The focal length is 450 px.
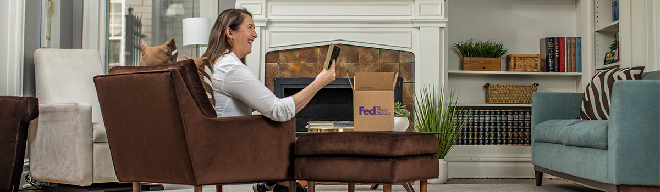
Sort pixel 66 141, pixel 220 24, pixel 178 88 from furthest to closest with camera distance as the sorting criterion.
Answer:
pixel 66 141, pixel 220 24, pixel 178 88

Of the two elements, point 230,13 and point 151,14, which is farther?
point 151,14

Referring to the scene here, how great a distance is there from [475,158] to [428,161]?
2.28 meters

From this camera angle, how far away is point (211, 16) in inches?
155

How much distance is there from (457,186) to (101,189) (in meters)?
2.19

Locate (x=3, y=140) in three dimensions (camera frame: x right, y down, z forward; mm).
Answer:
(-1434, 197, 1989)

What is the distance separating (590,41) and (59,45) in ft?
13.0

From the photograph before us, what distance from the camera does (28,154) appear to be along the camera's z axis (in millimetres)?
2703

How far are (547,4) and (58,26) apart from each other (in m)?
3.86

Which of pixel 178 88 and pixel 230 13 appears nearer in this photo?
pixel 178 88

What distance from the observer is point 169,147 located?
135 centimetres

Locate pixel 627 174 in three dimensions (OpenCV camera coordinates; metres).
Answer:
(1.29, 0.34, 1.97)

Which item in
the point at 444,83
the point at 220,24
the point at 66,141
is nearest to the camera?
the point at 220,24

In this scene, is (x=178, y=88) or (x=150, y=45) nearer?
(x=178, y=88)

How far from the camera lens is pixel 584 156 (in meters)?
2.22

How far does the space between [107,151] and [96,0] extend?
1.42 m

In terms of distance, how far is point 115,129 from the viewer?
1453 millimetres

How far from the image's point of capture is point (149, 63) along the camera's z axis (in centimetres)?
236

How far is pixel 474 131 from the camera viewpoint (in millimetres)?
3691

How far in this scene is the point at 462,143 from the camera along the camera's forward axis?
3.71m

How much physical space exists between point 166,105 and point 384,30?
8.36 feet

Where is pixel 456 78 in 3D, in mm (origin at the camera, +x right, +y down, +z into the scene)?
(1089, -149, 3906)

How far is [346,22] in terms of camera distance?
363cm
